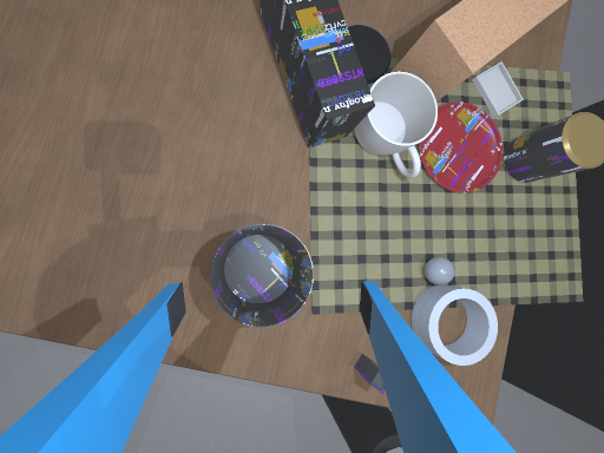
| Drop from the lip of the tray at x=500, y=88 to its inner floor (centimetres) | 0.8 cm |
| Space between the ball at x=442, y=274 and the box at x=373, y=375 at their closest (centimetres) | 13.8 cm |
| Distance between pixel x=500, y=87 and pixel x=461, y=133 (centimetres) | 10.5 cm |
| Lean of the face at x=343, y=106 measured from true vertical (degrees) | 89 degrees |
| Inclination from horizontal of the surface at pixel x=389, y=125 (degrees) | 0 degrees |
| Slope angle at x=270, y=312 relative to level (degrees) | 86 degrees |
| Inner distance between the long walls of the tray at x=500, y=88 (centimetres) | 4.8 cm |
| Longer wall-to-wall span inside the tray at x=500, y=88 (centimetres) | 6.4 cm |
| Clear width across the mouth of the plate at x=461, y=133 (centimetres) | 13.0 cm |
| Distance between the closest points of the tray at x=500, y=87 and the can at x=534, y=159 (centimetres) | 4.4 cm |
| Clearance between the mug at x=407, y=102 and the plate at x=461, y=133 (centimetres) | 1.6 cm |
